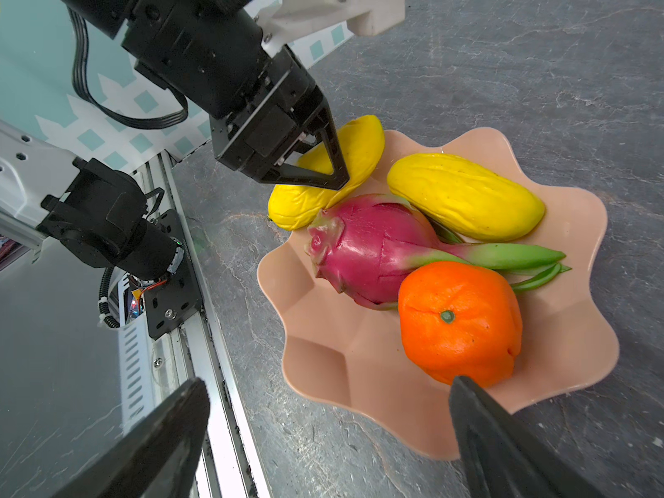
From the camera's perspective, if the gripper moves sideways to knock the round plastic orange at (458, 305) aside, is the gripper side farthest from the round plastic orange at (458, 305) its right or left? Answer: Left.
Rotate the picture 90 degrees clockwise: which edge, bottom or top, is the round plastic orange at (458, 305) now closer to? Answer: Bottom.
